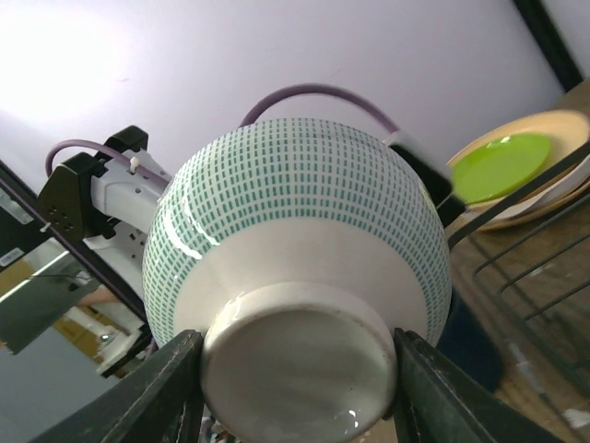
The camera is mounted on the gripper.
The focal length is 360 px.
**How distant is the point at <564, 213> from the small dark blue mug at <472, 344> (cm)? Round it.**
21 centimetres

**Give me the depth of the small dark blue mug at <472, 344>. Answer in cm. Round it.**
29 centimetres

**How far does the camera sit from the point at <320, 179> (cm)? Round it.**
9 centimetres

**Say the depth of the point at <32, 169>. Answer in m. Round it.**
0.78 metres

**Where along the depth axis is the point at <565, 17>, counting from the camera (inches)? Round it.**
25 inches

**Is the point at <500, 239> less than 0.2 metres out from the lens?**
no

